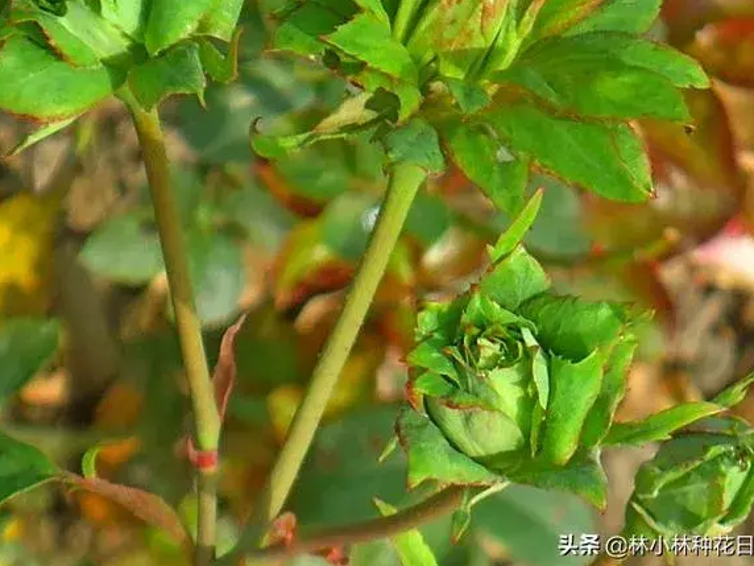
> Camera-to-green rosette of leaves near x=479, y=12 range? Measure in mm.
217 millimeters
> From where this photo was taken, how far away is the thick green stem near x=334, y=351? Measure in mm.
241 millimeters
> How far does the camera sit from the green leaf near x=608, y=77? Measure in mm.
220 millimeters
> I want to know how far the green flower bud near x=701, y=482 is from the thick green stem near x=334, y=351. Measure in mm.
52 millimeters
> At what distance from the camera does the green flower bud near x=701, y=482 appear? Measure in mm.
228 millimeters
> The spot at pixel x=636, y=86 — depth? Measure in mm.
219 millimeters
